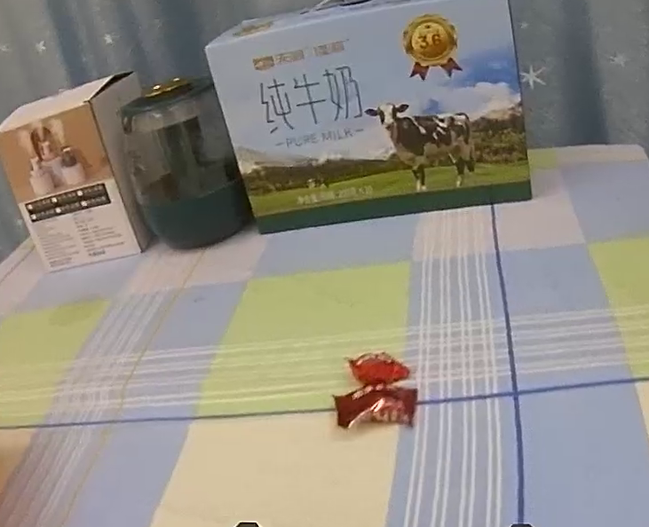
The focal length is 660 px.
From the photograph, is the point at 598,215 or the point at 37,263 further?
the point at 37,263

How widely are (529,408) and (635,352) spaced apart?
0.281 feet

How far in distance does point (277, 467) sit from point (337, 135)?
0.334 m

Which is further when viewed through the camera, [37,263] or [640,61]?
[37,263]

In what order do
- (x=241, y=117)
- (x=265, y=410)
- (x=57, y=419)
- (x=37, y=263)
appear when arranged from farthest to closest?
(x=37, y=263)
(x=241, y=117)
(x=57, y=419)
(x=265, y=410)

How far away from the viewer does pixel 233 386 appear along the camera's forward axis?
47.3 centimetres

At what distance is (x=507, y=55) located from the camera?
550 mm

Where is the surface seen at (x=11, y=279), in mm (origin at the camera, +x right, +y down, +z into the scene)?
(-391, 7, 766)

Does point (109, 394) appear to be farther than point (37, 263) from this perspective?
No

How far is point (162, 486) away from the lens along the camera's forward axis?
0.403m

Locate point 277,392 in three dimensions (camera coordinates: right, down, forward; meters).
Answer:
(-0.033, 0.089, 0.456)

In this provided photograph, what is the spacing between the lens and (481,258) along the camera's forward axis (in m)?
0.542

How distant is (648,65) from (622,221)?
0.275 meters

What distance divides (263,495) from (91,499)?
12.7 centimetres

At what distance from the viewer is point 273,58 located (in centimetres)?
59.1

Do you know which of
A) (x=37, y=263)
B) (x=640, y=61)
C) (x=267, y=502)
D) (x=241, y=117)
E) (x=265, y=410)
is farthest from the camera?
(x=37, y=263)

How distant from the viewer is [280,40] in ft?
1.908

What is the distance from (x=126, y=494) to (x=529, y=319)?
0.993 feet

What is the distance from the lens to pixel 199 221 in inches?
26.59

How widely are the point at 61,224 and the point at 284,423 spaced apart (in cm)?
42.6

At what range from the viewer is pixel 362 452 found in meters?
0.386

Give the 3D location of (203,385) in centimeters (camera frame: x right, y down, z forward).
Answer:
(-9.0, 8.9, 48.3)

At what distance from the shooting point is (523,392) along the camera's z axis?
0.396 metres
